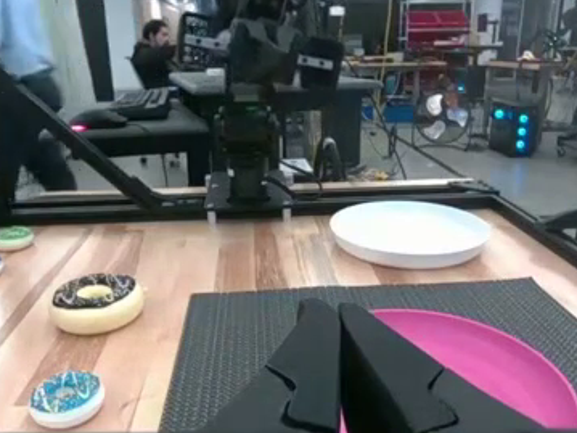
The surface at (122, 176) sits 73.6 centimetres from the camera.
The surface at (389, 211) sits 70.7 centimetres from the camera.
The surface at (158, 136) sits 128.8 centimetres from the camera.
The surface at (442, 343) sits 40.9 centimetres from the camera.
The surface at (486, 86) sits 384.8 centimetres from the camera.
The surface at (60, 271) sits 58.9 centimetres from the camera.
